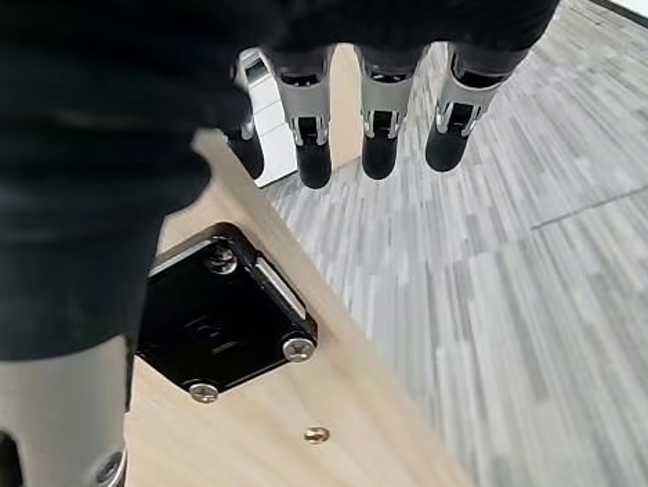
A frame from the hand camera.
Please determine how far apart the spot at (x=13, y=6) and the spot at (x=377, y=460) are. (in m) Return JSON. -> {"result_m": 0.149}
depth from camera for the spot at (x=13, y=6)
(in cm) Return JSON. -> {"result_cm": 4.1}
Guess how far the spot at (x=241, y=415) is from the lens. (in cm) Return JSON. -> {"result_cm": 13.1}
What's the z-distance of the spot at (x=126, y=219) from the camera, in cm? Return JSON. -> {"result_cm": 5.7}
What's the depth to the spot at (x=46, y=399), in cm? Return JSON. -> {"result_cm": 6.3}
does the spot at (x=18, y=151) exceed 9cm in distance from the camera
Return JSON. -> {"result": false}
